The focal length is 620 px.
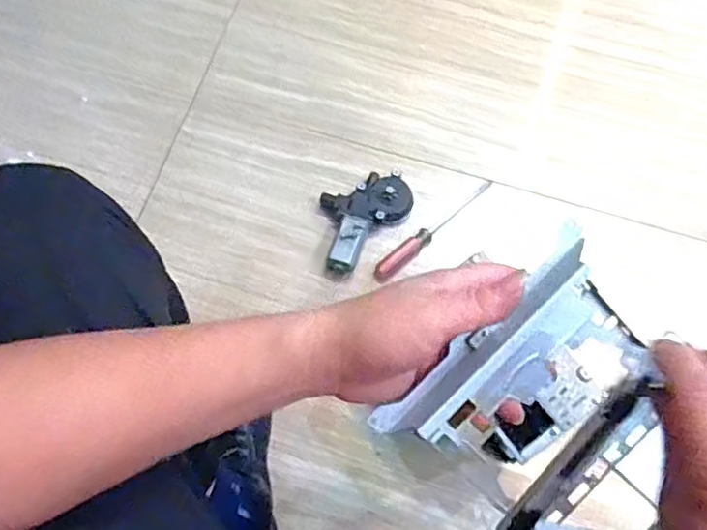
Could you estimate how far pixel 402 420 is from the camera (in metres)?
0.374

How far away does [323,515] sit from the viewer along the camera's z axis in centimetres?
71.8

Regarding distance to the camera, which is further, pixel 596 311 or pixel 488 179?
pixel 488 179

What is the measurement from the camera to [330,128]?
88.1cm

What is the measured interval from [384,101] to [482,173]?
17.5cm

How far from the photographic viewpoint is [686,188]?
83.4 centimetres

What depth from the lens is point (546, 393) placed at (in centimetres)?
39.0

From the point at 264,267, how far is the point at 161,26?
1.387 feet

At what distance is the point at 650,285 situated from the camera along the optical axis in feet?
2.663

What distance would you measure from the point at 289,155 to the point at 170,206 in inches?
7.00

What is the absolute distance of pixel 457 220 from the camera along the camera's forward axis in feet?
2.708

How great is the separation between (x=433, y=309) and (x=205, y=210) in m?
0.596

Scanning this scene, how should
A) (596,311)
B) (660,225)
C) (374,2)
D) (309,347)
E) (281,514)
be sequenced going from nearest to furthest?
(309,347)
(596,311)
(281,514)
(660,225)
(374,2)

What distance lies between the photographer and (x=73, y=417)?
0.306 metres

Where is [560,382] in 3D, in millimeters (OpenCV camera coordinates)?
(131, 75, 390)

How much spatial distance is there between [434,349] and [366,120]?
2.014 feet

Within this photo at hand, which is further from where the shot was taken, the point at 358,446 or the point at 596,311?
the point at 358,446

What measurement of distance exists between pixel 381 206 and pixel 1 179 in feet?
1.595

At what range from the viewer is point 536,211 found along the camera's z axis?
0.837m

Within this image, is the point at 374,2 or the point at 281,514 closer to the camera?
the point at 281,514

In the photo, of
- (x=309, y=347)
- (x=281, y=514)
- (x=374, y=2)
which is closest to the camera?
(x=309, y=347)

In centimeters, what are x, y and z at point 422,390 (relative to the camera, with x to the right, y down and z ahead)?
(4.2, 7.6, 37.6)

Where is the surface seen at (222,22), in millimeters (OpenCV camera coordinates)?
(-200, -371, 958)
